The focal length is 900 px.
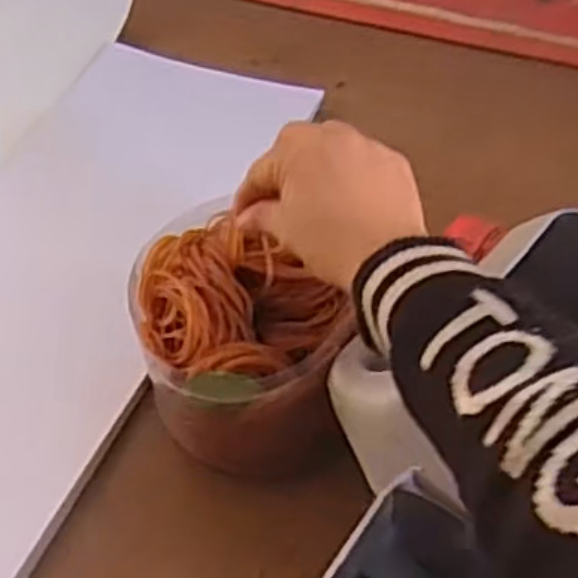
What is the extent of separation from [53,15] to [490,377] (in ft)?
2.106

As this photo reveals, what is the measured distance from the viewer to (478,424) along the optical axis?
31.2 cm

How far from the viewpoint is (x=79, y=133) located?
0.772 m

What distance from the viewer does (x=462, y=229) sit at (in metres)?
0.532

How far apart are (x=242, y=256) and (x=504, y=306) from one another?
204 mm

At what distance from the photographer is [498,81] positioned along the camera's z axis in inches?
29.75

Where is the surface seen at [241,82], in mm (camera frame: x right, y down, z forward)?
(-42, -179, 768)

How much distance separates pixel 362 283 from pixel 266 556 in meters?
0.203

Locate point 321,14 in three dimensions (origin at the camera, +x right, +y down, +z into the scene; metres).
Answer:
(0.030, -0.259, 0.835)

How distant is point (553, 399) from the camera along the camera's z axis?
29.6 centimetres

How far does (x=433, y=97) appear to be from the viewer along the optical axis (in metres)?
0.747

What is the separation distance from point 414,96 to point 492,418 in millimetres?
491

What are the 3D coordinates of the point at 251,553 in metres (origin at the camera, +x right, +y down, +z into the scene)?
(-0.022, 0.147, 0.510)

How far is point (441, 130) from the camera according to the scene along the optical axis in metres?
0.721

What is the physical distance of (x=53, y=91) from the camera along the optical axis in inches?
31.03

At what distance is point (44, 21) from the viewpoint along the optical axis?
810 millimetres
